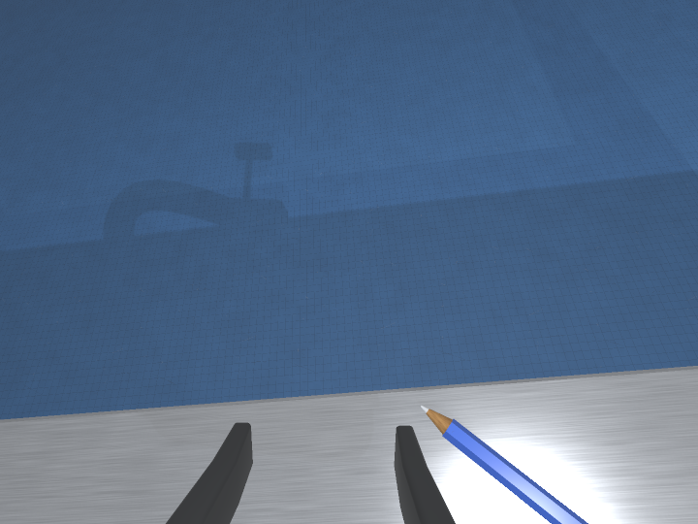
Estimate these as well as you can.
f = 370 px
The camera depth at the spot at pixel (454, 304) is 91 centimeters.
The pencil near (503, 471) has a depth from the camera of 17 centimeters.
From the spot at pixel (22, 462) to the pencil near (503, 471) it is 26 centimeters.
Going straight from the spot at pixel (618, 32) to the spot at pixel (69, 345) covers 196 centimeters.
Measured from the camera, the farther of the spot at pixel (618, 32) and the spot at pixel (69, 345) is the spot at pixel (618, 32).
The z-distance from the camera to the spot at pixel (555, 215) is 99 centimeters.
The spot at pixel (649, 21) is at a depth of 128 centimeters.
The spot at pixel (634, 497) lies at a distance from the spot at pixel (649, 21) of about 170 centimeters.
